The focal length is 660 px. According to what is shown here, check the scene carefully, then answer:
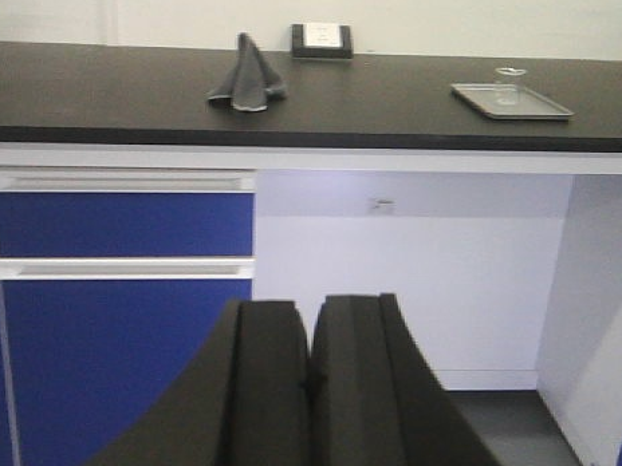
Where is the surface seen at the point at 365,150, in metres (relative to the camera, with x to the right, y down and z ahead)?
(0.081, -0.123, 0.980)

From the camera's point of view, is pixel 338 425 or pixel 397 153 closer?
pixel 338 425

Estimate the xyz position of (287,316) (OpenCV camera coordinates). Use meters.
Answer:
(-0.004, 0.014, 0.108)

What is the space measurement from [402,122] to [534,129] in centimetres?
20.2

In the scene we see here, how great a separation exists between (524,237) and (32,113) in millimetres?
1030

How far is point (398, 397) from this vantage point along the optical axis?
0.087 metres

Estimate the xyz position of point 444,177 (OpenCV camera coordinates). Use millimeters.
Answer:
(284, -118, 1404)

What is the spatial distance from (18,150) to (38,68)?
39.8 centimetres

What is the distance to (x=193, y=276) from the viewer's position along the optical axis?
1059 millimetres

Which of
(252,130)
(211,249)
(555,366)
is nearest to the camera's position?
(252,130)

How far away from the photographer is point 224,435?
0.264 feet

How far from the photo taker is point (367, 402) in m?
0.086

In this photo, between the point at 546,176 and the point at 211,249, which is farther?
the point at 546,176

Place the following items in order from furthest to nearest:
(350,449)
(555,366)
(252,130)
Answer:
(555,366)
(252,130)
(350,449)

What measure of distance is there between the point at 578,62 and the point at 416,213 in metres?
0.605

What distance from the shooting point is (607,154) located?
3.367 feet

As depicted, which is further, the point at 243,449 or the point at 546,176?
the point at 546,176

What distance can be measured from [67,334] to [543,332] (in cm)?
105.1

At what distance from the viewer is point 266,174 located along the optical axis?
1.374m

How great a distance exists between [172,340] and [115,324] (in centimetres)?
9.3

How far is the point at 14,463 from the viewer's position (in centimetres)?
117.2

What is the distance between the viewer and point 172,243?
103.5 cm

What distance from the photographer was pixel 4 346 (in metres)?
1.081
